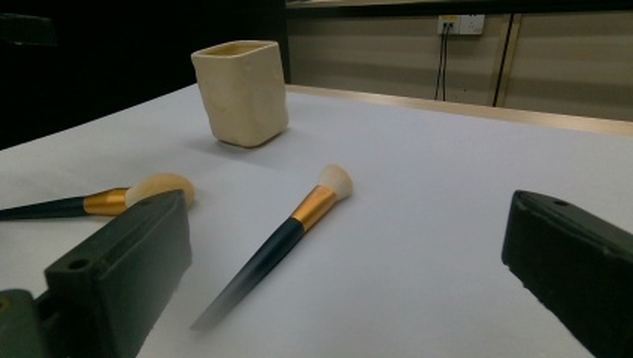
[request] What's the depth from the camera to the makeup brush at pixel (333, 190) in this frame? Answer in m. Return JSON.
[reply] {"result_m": 0.274}
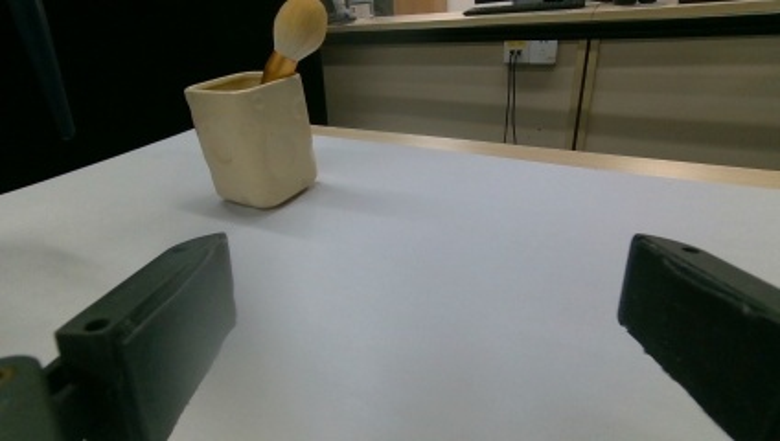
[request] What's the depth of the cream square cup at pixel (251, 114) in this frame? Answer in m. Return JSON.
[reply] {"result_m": 0.321}
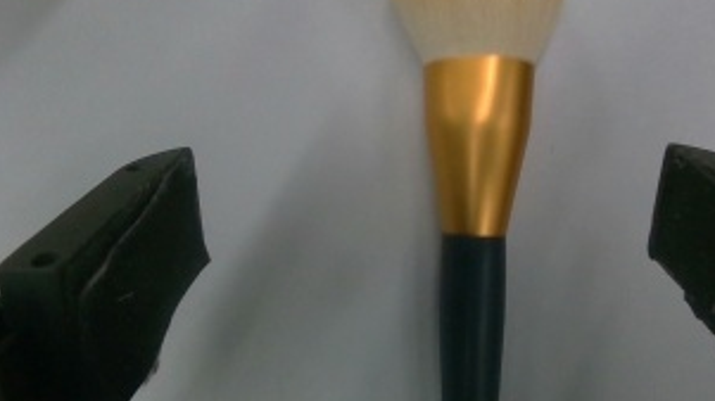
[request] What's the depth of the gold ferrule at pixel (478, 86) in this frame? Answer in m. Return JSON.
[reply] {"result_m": 0.129}
